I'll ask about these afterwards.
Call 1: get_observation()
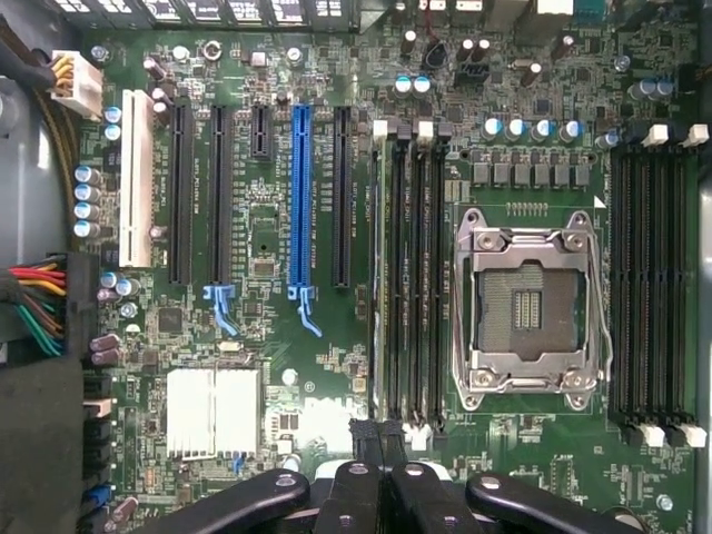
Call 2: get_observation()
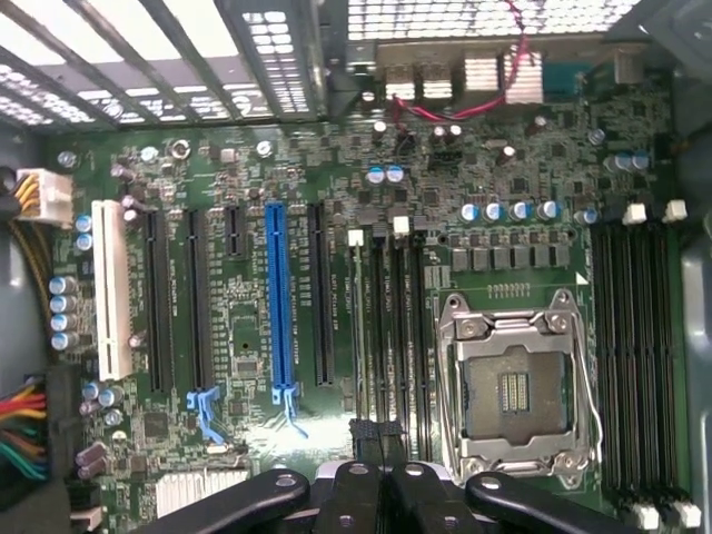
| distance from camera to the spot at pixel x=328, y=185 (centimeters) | 22.4 |
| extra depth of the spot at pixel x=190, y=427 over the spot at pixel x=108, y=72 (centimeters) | 5.8 |
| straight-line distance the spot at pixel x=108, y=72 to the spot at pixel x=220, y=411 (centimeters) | 15.9 |
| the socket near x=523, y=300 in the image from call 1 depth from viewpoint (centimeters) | 22.3 |
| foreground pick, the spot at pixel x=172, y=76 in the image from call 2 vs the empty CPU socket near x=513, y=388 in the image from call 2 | spot at pixel x=172, y=76 in the image from call 2 |
